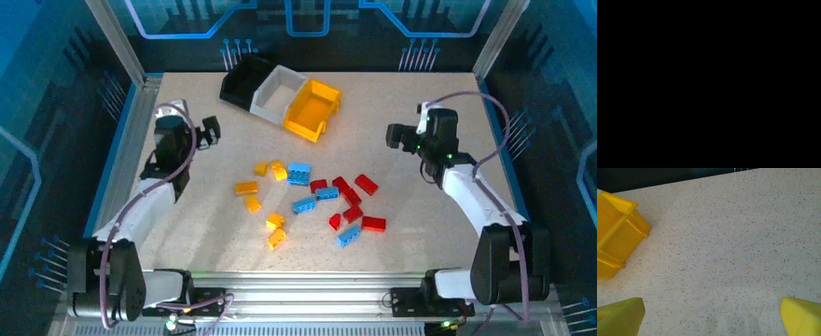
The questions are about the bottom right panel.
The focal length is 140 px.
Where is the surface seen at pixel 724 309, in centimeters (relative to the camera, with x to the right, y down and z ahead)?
(2.5, 9.5, 23.4)

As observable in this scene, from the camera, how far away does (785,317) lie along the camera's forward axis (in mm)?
87

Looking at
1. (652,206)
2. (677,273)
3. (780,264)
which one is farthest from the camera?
(652,206)

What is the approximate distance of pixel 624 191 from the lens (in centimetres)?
43.5

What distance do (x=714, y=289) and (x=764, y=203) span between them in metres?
0.229

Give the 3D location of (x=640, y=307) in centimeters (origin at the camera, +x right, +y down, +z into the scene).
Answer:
(-4.5, 3.5, 8.9)

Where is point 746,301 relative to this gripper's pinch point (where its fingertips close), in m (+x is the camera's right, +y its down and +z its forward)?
(0.062, 0.047, 0.141)

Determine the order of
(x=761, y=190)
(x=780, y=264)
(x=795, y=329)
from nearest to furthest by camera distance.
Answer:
(x=795, y=329) < (x=780, y=264) < (x=761, y=190)

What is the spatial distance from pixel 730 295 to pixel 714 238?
0.124 meters

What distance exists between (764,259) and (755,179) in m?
0.229

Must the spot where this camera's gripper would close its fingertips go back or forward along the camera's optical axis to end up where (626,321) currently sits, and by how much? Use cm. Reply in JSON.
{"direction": "back", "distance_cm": 1.8}

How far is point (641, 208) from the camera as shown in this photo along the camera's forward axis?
38.4 centimetres

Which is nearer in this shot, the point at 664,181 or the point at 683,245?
the point at 683,245

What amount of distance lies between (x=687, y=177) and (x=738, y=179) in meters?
0.155

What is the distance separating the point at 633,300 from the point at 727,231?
248 millimetres

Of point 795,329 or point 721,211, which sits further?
point 721,211

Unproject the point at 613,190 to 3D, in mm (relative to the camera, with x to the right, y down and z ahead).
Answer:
(-317, -209, 449)

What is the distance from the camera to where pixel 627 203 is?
284mm

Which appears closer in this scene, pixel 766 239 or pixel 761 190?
pixel 766 239

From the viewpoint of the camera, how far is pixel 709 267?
0.893ft

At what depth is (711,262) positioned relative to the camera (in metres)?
0.276

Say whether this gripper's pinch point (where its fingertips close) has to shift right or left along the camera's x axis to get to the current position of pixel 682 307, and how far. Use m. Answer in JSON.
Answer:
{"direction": "left", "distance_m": 0.051}

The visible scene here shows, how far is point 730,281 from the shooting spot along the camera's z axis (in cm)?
25.3

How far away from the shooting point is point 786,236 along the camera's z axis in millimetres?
274

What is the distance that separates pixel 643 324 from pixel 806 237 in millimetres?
350

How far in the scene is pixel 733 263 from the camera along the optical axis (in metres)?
0.268

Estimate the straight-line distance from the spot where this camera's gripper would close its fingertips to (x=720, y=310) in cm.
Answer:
15.6
